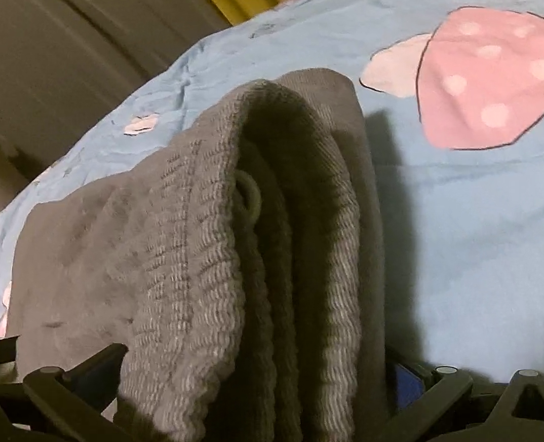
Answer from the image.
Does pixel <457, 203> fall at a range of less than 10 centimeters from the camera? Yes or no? No
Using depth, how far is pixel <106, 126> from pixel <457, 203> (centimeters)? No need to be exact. 56 centimeters
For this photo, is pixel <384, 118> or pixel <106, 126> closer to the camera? Pixel <384, 118>
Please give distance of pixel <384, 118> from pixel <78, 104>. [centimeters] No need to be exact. 155 centimeters
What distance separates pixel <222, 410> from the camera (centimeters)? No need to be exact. 9 centimeters
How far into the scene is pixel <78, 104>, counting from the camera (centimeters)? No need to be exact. 140 centimeters
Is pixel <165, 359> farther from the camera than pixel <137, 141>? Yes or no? No
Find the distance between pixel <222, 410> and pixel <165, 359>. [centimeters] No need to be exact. 2 centimeters
